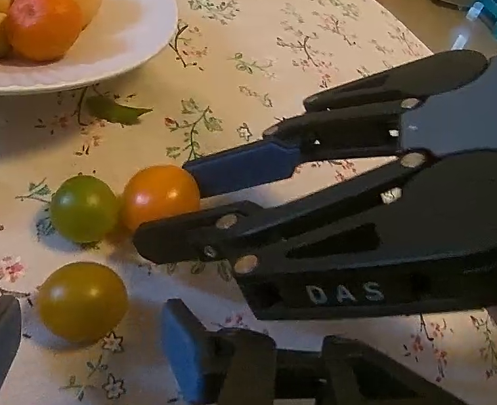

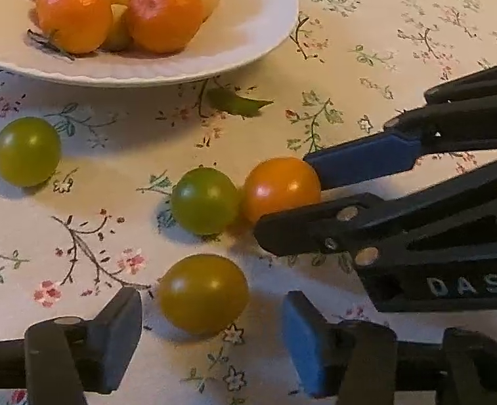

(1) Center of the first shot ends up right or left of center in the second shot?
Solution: Right.
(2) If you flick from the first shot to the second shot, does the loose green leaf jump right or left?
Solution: Right.
